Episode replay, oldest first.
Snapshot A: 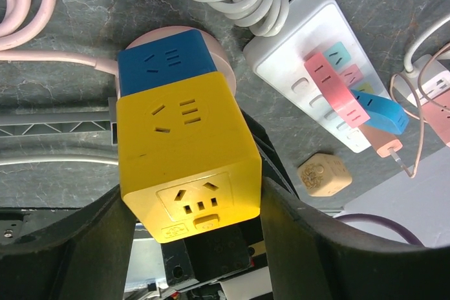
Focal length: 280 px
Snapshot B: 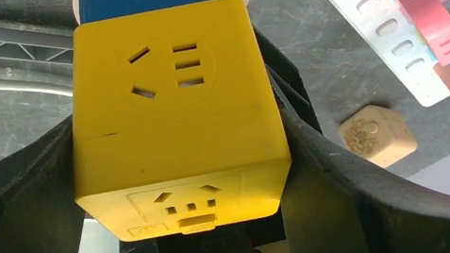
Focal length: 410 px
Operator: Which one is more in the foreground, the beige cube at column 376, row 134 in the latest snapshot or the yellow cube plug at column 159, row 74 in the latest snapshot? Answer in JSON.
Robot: {"answer": "yellow cube plug"}
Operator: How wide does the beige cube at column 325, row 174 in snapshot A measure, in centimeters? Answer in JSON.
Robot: {"answer_cm": 7.7}
